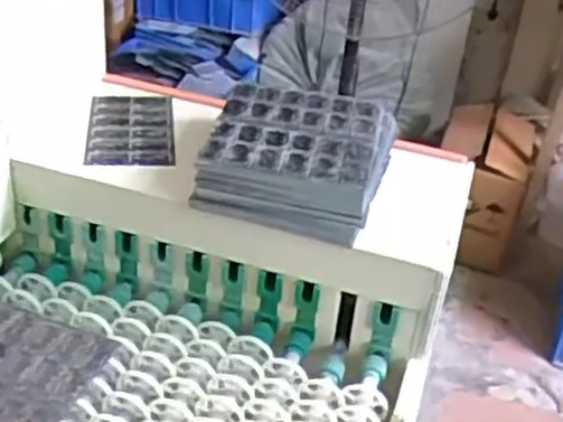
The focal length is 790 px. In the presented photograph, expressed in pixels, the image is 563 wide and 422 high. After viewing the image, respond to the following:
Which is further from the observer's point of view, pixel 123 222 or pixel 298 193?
pixel 123 222

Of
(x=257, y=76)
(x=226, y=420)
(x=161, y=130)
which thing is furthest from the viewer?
(x=257, y=76)

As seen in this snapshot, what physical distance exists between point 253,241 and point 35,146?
0.386 m

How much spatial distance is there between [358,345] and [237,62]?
2030 millimetres

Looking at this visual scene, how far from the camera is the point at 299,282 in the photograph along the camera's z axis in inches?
28.26

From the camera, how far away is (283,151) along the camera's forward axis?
692 millimetres

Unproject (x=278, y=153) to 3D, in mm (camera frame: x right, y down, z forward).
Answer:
(-3, -50, 689)

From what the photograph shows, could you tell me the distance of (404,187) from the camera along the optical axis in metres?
0.860

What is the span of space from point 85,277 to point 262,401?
244 millimetres

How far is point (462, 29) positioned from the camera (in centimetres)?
230.0

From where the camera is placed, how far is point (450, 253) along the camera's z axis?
0.705m

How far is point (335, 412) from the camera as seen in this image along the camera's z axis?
25.97 inches

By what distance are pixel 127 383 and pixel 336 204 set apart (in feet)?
0.748

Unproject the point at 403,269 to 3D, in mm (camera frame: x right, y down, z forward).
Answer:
(103, 49, 671)

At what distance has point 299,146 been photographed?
705 millimetres

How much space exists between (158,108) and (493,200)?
145.1cm

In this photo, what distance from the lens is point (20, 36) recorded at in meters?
0.874

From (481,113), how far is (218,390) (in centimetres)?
178.6

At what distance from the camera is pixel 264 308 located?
0.748 meters

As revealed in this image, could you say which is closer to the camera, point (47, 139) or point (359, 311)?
point (359, 311)

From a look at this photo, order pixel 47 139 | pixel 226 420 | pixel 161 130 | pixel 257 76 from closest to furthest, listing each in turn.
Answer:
pixel 226 420, pixel 161 130, pixel 47 139, pixel 257 76

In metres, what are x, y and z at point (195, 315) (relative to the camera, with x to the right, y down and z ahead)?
(-0.079, 0.095, 0.737)

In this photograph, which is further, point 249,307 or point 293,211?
point 249,307
